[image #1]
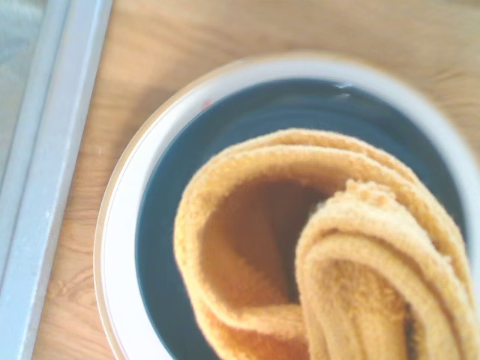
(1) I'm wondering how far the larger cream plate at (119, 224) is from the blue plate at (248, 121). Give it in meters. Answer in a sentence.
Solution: Between the blue plate at (248, 121) and the larger cream plate at (119, 224), the distance is 0.106 metres.
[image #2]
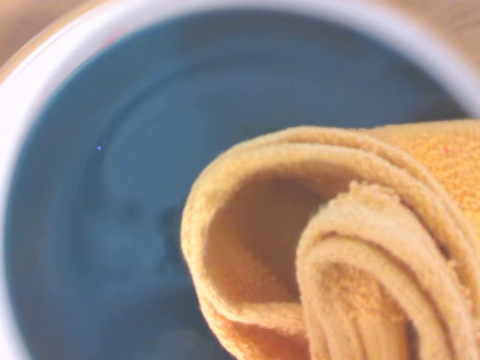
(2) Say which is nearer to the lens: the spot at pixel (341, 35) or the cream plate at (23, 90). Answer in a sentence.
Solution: Between the spot at pixel (341, 35) and the cream plate at (23, 90), the one more in the foreground is the cream plate at (23, 90).
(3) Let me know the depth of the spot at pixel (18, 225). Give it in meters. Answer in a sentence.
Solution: The distance from the camera to the spot at pixel (18, 225) is 0.182 metres.
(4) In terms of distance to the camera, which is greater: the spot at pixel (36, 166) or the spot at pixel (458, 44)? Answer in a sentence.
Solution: Of the spot at pixel (36, 166) and the spot at pixel (458, 44), the one with the larger depth is the spot at pixel (458, 44).
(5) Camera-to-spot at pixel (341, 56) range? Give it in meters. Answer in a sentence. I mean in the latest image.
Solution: The spot at pixel (341, 56) lies at roughly 0.211 metres from the camera.
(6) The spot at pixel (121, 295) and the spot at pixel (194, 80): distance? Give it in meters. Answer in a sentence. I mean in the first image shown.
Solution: The segment joining the spot at pixel (121, 295) and the spot at pixel (194, 80) has a length of 0.142 metres.
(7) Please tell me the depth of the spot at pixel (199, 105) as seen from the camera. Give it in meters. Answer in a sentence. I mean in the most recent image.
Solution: From the lens, the spot at pixel (199, 105) is about 0.200 metres away.
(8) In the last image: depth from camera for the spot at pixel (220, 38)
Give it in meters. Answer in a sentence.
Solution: The depth of the spot at pixel (220, 38) is 0.200 metres.
